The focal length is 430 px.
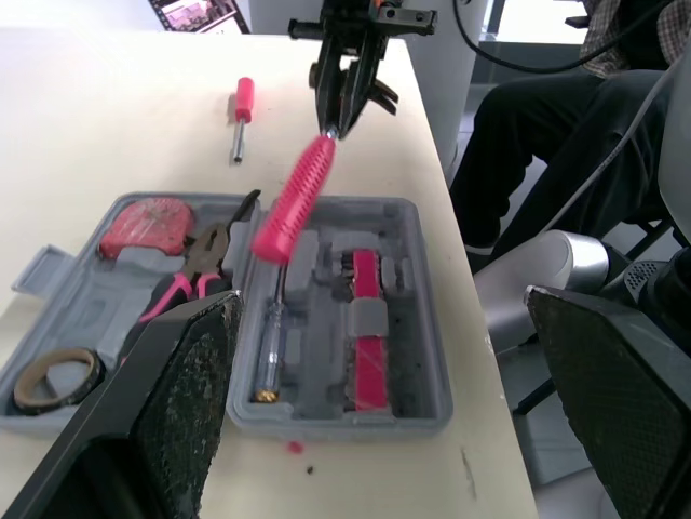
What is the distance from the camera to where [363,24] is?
0.946 ft

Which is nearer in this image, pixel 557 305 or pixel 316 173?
pixel 557 305

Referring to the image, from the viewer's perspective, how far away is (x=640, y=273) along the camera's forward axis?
338mm

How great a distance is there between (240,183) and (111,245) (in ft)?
0.423

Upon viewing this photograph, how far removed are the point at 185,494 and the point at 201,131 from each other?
0.463 m

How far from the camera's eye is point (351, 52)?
315 mm

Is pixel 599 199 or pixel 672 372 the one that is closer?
pixel 672 372

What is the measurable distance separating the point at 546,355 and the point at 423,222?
0.267 metres

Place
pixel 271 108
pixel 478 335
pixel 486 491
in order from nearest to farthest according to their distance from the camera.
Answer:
1. pixel 486 491
2. pixel 478 335
3. pixel 271 108

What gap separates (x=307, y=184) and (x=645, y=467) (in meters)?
0.221

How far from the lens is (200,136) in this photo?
1.506 feet

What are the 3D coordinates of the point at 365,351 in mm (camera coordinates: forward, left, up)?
(246, -10, -51)

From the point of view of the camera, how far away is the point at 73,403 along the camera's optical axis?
9.20 inches

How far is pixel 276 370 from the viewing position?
0.247m

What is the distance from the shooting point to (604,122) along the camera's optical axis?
2.381 feet

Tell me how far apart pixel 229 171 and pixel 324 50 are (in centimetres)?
15.9

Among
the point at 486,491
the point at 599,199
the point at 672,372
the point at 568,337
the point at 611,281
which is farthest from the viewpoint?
the point at 599,199

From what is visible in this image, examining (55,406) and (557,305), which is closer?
(557,305)

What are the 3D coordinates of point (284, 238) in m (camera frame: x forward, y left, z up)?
(0.236, 0.035, 0.014)

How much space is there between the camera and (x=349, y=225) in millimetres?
342

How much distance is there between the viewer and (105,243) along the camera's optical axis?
309mm

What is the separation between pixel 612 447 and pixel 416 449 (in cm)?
16.8

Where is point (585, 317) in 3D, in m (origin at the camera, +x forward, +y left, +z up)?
(0.080, -0.045, -0.010)
